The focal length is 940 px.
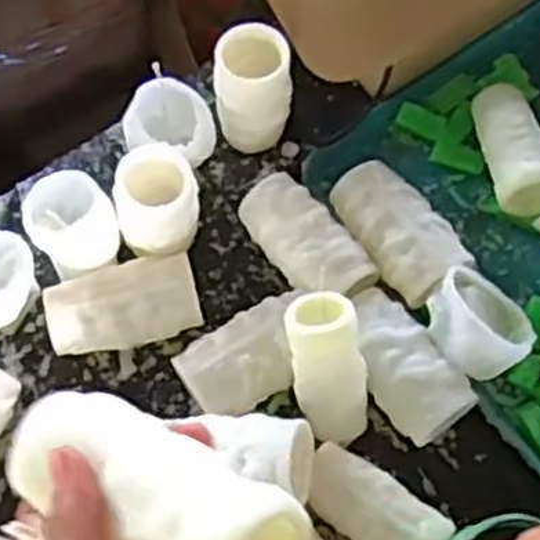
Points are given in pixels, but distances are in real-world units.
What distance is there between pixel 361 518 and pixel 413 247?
8.26 inches

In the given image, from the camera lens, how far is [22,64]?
1.43m

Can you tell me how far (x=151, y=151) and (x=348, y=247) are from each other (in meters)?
0.17

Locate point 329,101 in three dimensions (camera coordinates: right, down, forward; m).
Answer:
(0.053, -0.152, 0.849)

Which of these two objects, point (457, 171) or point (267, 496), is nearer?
point (267, 496)

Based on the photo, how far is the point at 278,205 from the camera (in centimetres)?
74.8

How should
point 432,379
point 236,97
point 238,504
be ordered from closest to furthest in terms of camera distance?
1. point 238,504
2. point 432,379
3. point 236,97

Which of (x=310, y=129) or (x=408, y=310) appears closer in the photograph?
(x=408, y=310)

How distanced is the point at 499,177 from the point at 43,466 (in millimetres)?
524

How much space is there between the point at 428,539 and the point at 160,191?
323 millimetres

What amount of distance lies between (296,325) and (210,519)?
379 millimetres

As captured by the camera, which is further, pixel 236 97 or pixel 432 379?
pixel 236 97

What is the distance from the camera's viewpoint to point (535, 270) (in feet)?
2.55

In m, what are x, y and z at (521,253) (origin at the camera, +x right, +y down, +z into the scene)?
(0.208, -0.014, 0.785)

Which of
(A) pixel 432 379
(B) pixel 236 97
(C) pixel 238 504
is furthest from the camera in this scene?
(B) pixel 236 97

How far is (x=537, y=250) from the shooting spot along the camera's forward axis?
0.78 metres

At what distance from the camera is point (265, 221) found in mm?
756

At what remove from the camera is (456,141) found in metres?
0.82

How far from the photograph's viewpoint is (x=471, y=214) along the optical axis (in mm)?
804

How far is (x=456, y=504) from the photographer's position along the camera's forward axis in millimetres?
725

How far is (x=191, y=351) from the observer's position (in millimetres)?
728

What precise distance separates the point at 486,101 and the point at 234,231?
0.792 ft

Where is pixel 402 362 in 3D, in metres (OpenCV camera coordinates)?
(0.099, 0.069, 0.708)
